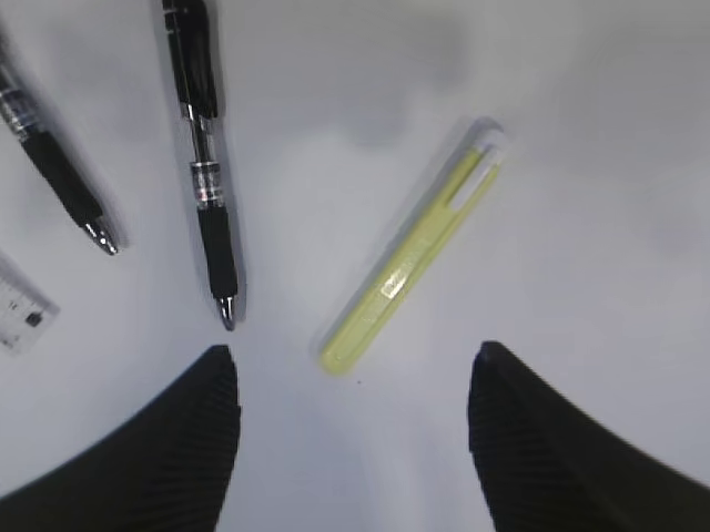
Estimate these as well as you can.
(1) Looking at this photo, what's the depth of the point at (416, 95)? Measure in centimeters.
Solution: Around 22.7 cm.
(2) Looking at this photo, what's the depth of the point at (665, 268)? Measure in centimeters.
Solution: Around 24.9 cm.
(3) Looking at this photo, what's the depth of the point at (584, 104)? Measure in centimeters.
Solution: Around 23.1 cm.
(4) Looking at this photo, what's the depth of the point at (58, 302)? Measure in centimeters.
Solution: Around 23.8 cm.
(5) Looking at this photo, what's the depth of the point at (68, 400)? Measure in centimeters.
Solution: Around 24.9 cm.
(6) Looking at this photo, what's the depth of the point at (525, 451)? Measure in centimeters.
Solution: Around 8.8 cm.
